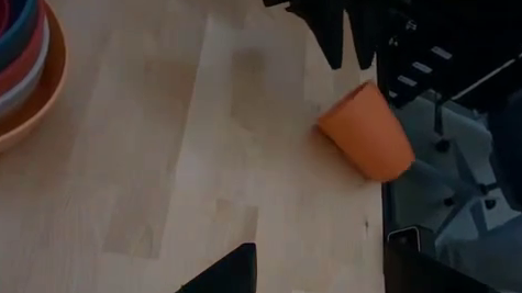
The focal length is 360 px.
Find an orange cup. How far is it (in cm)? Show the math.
Pixel: (361, 124)
Edge pixels: (347, 156), (395, 117)
Apparent size = √((395 − 347)² + (156 − 117)²) = 62 px
True size ≈ 6.6 cm
Depth = focal length × true size ÷ apparent size = 360 × 6.6 ÷ 62 = 38.3 cm
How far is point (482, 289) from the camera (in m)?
0.073
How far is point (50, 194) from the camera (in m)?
0.276
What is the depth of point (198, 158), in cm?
34.3
